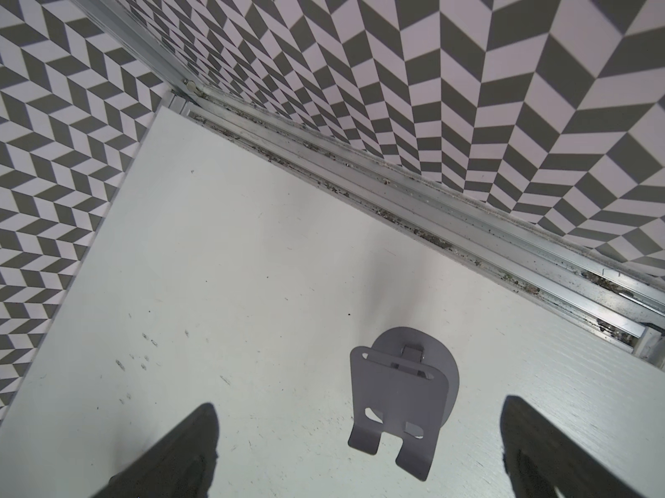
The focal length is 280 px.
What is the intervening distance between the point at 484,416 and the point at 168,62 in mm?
554

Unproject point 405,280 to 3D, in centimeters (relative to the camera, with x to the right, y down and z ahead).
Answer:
(7.1, 2.9, 25.9)

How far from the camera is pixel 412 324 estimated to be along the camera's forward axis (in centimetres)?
24.9

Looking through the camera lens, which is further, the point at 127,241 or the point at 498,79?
the point at 127,241

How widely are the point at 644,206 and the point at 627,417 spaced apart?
143 millimetres

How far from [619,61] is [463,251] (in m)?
0.18

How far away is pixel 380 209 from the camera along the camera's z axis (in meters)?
0.30

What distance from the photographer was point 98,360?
381mm

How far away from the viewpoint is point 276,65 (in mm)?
272

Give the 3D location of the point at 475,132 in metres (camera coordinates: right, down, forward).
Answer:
(0.103, -0.078, 0.196)

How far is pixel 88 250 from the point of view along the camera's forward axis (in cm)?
45.5

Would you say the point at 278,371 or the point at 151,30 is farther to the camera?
the point at 151,30

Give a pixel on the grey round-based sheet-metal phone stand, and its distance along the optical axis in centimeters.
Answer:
(401, 401), 16.2 centimeters

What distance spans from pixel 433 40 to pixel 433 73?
2.1 centimetres

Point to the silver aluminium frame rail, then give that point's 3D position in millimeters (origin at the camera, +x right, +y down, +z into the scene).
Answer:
(461, 224), at (137, -24, 285)

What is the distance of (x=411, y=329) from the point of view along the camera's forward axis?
0.25 m

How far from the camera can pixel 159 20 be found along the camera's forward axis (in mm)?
334

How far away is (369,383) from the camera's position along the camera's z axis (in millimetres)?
167
